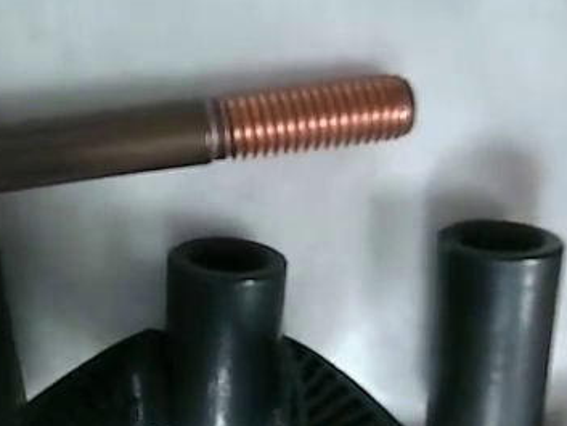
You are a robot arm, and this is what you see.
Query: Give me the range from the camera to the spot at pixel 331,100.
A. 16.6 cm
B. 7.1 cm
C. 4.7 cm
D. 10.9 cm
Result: D
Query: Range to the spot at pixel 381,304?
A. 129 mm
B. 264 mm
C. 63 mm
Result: A
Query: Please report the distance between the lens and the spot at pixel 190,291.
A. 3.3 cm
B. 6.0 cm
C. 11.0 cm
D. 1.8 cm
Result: C
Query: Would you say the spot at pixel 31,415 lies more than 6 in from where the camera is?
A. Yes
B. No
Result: B
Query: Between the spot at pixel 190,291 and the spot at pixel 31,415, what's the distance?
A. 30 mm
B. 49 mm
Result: A
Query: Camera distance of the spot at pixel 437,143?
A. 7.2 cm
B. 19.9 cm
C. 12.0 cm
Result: C
